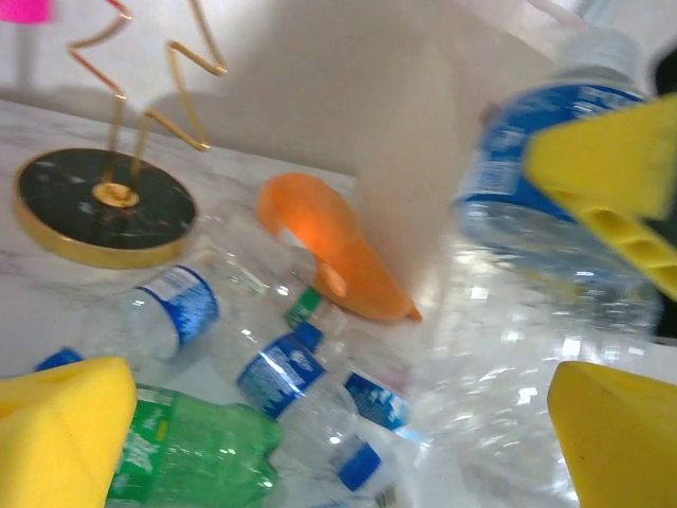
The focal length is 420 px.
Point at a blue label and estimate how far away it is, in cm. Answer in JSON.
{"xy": [280, 373], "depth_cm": 28.7}
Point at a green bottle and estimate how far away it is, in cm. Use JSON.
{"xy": [194, 452], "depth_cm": 21.9}
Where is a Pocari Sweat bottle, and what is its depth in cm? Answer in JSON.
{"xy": [509, 217], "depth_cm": 13.1}
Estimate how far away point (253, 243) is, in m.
0.382
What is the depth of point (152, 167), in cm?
44.5
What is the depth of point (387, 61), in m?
0.617
